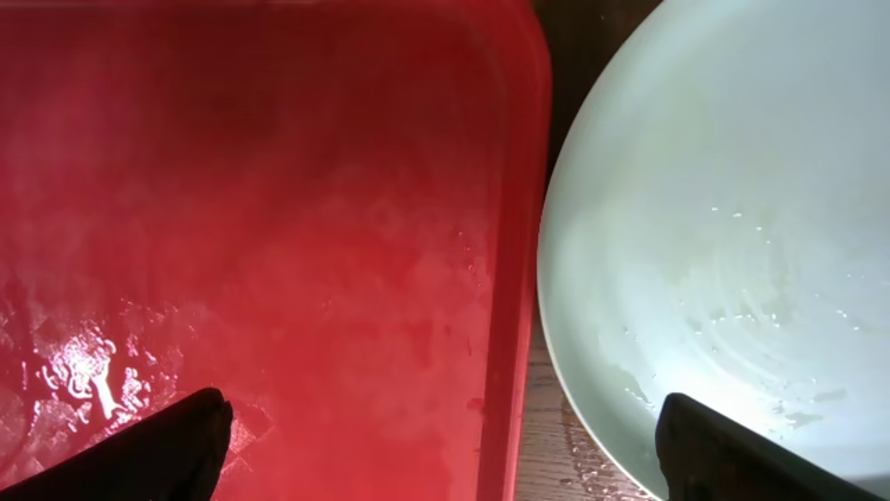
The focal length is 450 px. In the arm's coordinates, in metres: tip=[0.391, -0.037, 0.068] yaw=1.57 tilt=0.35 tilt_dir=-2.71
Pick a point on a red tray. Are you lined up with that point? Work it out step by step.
Red tray: pixel (273, 155)
Spot straight below the gripper: (471, 319)
Error right in the picture ~ -0.078 m
Error up in the picture ~ 0.061 m
Picture right, in the arm's axes = (cos(yaw), sin(yaw)) = (cos(1.57), sin(1.57)) = (0.001, 1.000)
Picture up, in the arm's axes = (-sin(yaw), cos(yaw)) = (-1.000, 0.001)
Move = error right * picture right + error up * picture up = -0.078 * (0.001, 1.000) + 0.061 * (-1.000, 0.001) = (-0.061, -0.078) m
Goal = tip + move = (0.391, -0.037) + (-0.061, -0.078) = (0.330, -0.115) m
Length of the move = sqrt((-0.061)**2 + (-0.078)**2) = 0.099 m
Lined up (within 0.02 m)? 0.099 >= 0.02, so no
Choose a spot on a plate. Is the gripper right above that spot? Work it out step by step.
Plate: pixel (715, 244)
Spot straight below the gripper: (471, 319)
Error right in the picture ~ 0.080 m
Error up in the picture ~ 0.030 m
Picture right, in the arm's axes = (cos(yaw), sin(yaw)) = (cos(1.57), sin(1.57)) = (0.001, 1.000)
Picture up, in the arm's axes = (-sin(yaw), cos(yaw)) = (-1.000, 0.001)
Move = error right * picture right + error up * picture up = 0.080 * (0.001, 1.000) + 0.030 * (-1.000, 0.001) = (-0.030, 0.080) m
Goal = tip + move = (0.391, -0.037) + (-0.030, 0.080) = (0.361, 0.043) m
Length of the move = sqrt((-0.030)**2 + 0.080**2) = 0.085 m
Lined up (within 0.02 m)? 0.085 >= 0.02, so no
